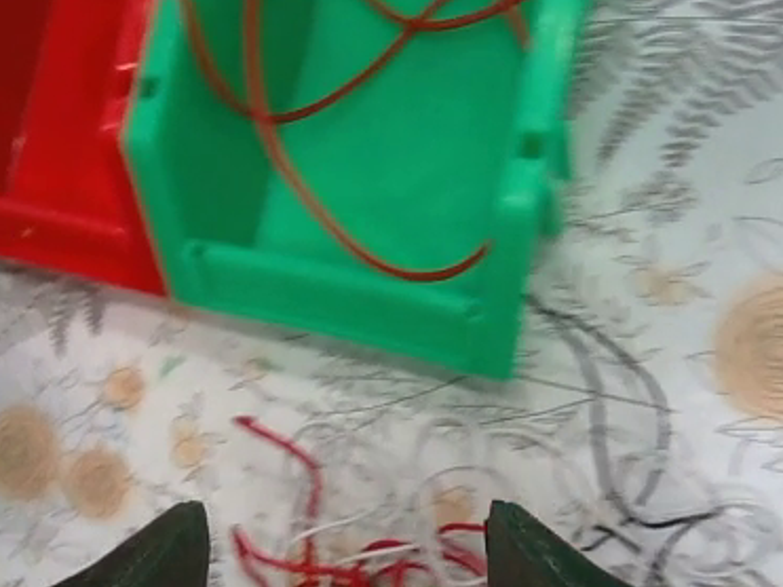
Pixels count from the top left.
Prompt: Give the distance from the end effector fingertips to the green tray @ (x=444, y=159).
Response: 17.9 centimetres.

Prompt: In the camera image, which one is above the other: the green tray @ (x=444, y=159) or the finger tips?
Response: The green tray @ (x=444, y=159).

